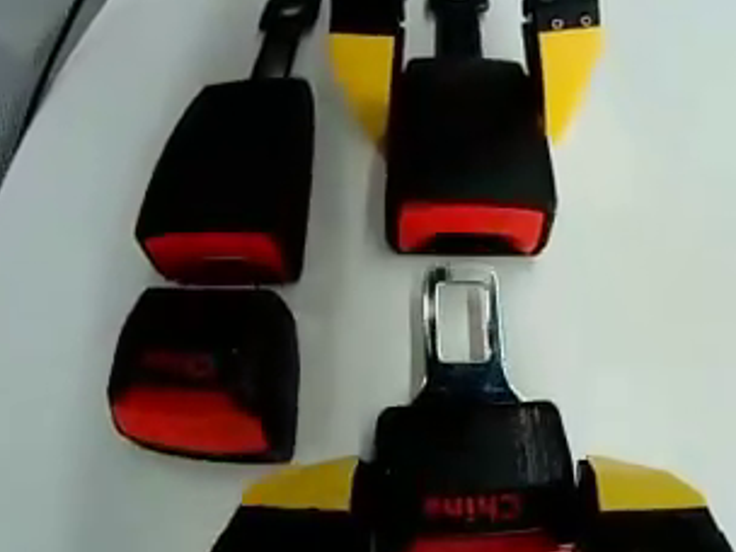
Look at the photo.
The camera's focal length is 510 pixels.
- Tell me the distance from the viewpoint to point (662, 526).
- approximately 7.3 centimetres
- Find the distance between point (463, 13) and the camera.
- approximately 20.7 centimetres
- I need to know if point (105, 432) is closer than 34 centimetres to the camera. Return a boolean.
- true
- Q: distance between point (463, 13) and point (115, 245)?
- approximately 17.7 centimetres
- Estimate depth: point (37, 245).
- approximately 18.8 centimetres
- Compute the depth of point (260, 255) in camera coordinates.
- approximately 14.8 centimetres
